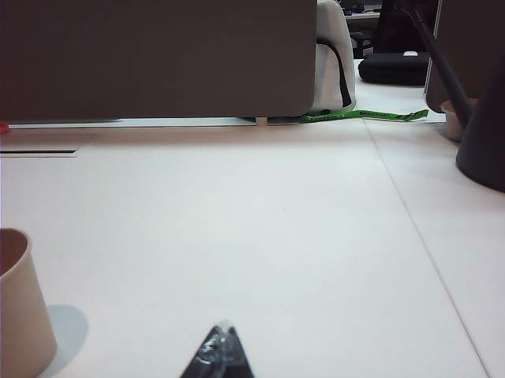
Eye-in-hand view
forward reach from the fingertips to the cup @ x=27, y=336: 8.8 centimetres
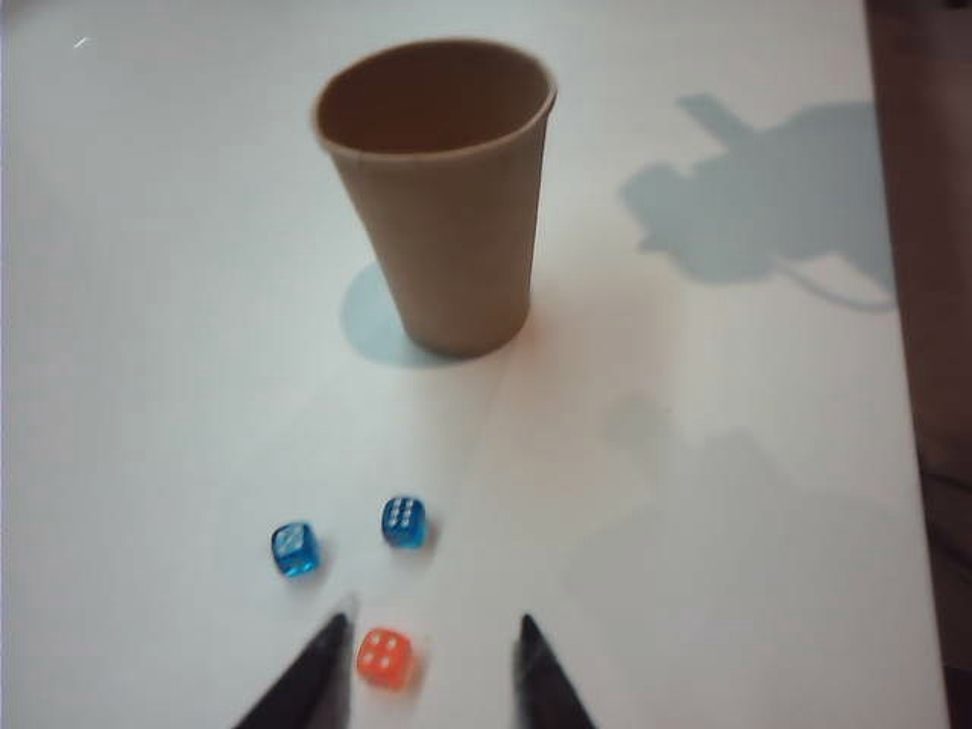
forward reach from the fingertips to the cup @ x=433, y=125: 20.4 centimetres
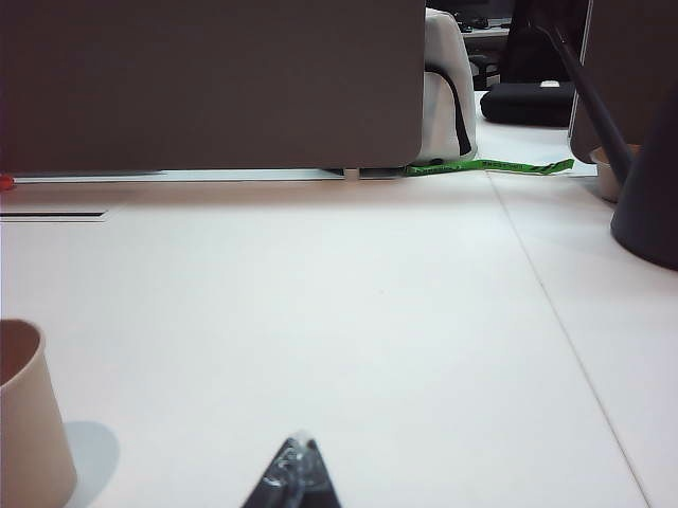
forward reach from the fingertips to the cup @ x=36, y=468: 8.4 centimetres
